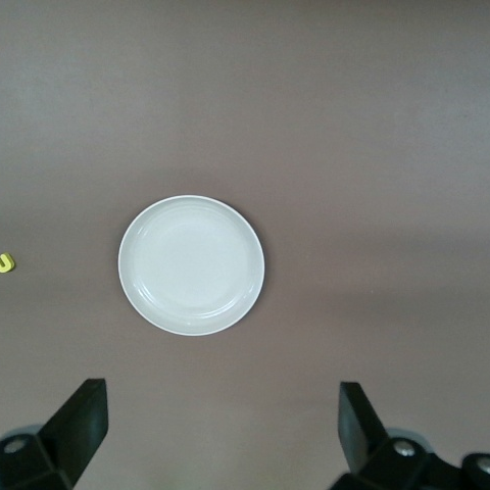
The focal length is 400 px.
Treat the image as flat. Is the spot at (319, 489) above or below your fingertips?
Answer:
below
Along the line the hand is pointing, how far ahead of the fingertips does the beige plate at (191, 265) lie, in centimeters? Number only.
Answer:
39.8
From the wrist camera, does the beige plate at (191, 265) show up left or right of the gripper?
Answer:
left
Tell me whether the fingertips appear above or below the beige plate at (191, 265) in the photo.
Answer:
below
